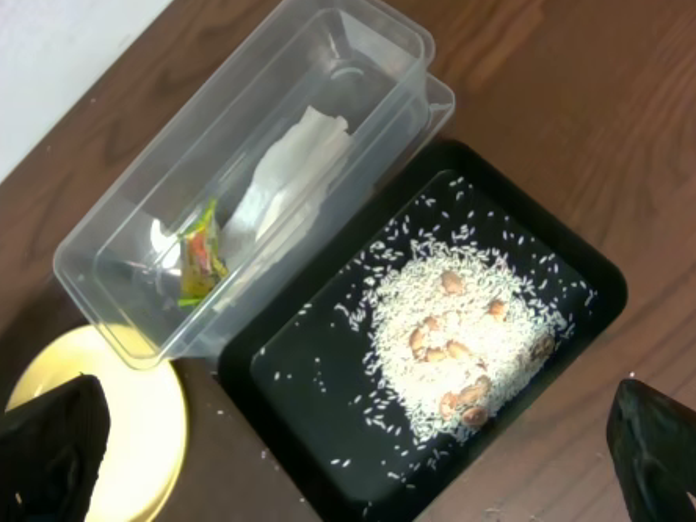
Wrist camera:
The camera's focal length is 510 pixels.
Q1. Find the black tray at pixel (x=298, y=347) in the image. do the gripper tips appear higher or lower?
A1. Lower

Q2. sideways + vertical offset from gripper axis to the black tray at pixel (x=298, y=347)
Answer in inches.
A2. Left 1.8 in and down 7.5 in

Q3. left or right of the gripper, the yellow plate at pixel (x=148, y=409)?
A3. Left

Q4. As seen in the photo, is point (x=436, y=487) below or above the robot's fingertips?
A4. Below

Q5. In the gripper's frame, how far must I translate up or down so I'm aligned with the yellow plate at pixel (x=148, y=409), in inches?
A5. Down 9.9 in

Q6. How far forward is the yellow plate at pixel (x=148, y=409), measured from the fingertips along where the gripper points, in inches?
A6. ~10.6 in

